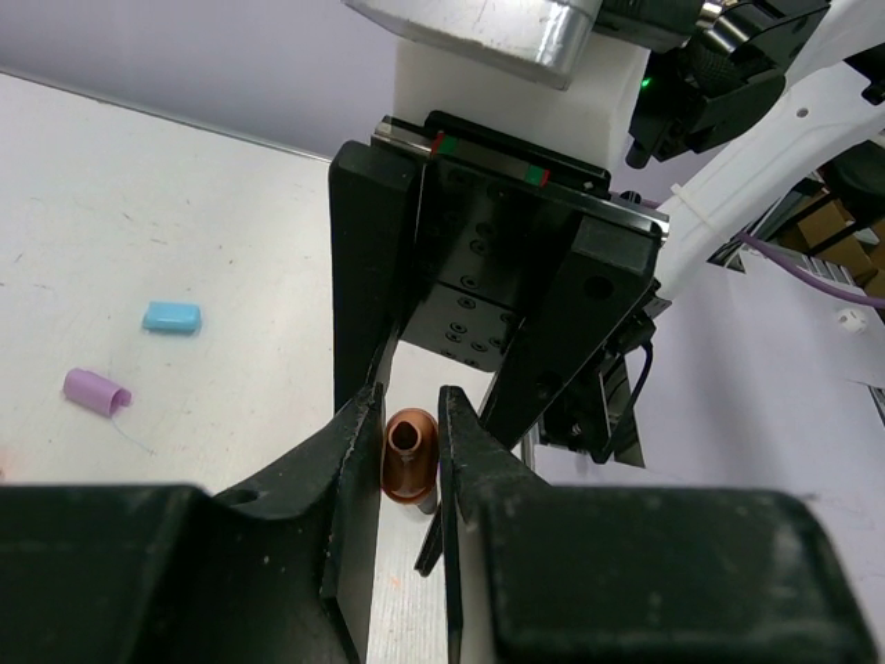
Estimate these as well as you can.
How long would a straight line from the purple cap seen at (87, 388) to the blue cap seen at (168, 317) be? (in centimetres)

Approximately 8.5 cm.

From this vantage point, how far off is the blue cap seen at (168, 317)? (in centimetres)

I'd say 45.5 cm.

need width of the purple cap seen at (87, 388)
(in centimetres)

2.5 cm or so.

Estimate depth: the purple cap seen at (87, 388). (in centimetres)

Estimated at 39.7 cm.

